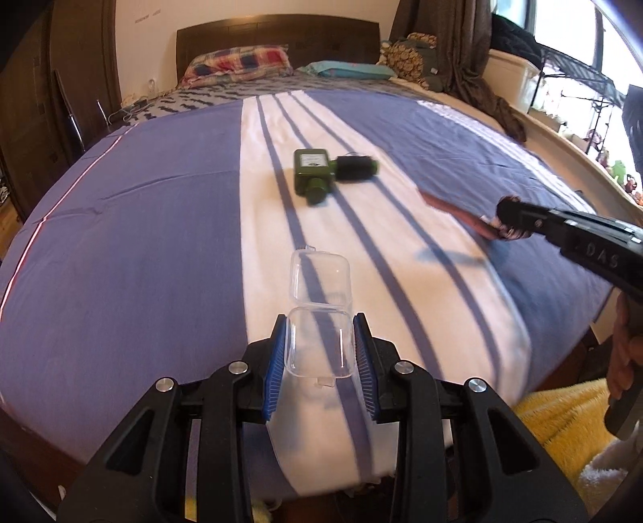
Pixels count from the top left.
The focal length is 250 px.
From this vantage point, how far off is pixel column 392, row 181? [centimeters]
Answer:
27.0
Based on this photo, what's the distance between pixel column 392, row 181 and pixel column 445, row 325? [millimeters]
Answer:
184
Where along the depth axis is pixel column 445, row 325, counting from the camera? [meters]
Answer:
0.145
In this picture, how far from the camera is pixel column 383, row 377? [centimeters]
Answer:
7.4
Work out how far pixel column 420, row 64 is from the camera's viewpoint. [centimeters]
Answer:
113.1
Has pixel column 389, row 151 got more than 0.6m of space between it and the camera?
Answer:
no
